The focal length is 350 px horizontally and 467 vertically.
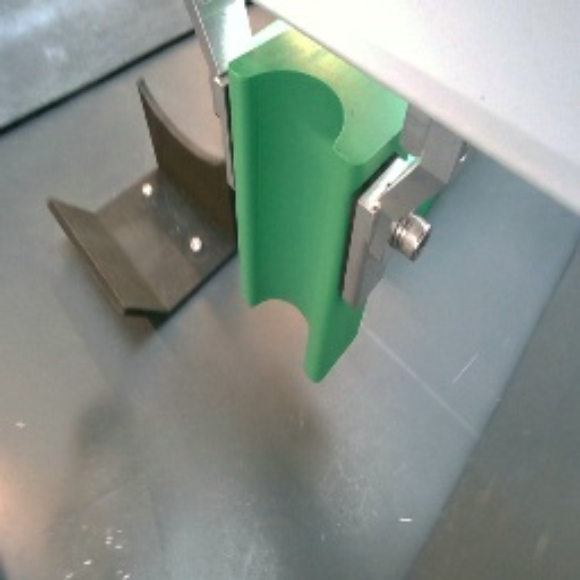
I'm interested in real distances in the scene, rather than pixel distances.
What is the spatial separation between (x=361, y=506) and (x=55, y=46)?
49.1 cm

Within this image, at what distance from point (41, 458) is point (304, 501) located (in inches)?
6.73

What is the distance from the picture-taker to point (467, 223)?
12.75 inches

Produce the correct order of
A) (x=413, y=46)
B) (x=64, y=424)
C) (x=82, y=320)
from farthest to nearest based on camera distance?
(x=82, y=320)
(x=64, y=424)
(x=413, y=46)

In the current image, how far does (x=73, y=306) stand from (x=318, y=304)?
231 mm

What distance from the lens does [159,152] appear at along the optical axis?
0.333 metres

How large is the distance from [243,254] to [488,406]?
190 millimetres

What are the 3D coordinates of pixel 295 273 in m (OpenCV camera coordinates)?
(0.006, -0.006, 0.172)

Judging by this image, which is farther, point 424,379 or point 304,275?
point 424,379

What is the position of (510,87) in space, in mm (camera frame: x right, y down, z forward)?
(39, -26, 60)

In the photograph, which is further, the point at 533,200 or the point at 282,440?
the point at 533,200

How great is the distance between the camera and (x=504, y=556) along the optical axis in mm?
168

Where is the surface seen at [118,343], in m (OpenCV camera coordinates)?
(-0.125, 0.030, 0.267)

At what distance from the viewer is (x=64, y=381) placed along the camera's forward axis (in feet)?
0.828

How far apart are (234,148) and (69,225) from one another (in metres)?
0.197

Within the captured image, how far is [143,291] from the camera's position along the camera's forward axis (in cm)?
27.1

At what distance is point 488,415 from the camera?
0.784 ft

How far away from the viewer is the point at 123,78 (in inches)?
17.57

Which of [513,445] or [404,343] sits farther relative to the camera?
[404,343]

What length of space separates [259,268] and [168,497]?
12.5 cm

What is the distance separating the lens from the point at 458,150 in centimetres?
8.6

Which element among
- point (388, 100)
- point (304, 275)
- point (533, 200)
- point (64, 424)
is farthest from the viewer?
point (533, 200)

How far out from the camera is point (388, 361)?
259 millimetres
